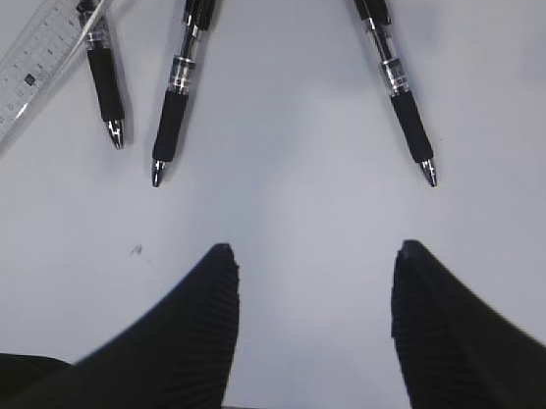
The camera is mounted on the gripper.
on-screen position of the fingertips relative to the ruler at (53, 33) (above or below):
below
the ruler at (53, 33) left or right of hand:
left
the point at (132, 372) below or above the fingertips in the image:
below
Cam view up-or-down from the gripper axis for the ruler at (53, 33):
up
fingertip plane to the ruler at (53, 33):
164mm
